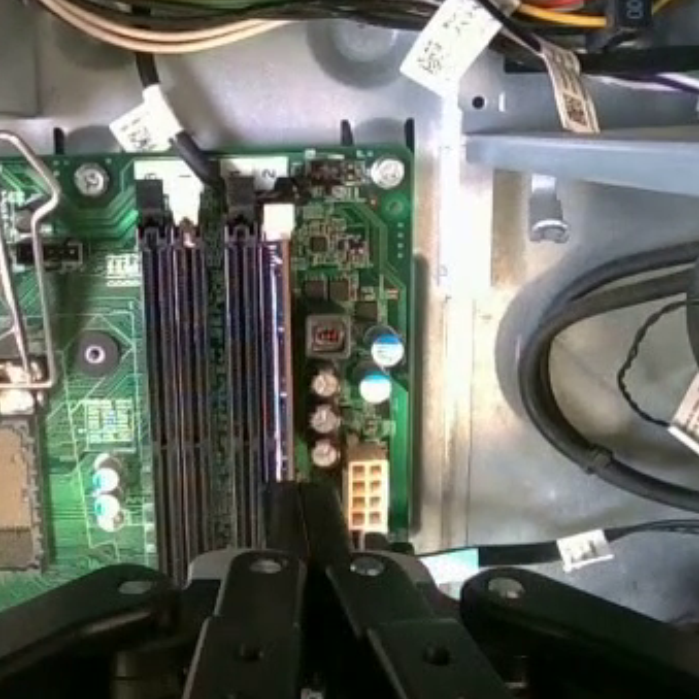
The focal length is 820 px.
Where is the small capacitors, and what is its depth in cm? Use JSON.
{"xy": [324, 417], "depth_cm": 19.7}
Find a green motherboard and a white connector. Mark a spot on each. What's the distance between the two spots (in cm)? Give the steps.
Green motherboard: at (97, 398), depth ≈ 20.7 cm
White connector: at (365, 493), depth ≈ 20.3 cm
Offset across the image ≈ 7.1 cm
Depth offset = 20.7 - 20.3 = 0.4 cm
Total distance = √(offset across the image² + depth offset²) = √(7.1² + 0.4²) = 7.1 cm
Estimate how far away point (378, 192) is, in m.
0.20
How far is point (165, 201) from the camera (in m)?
0.18
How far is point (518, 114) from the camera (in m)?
0.20
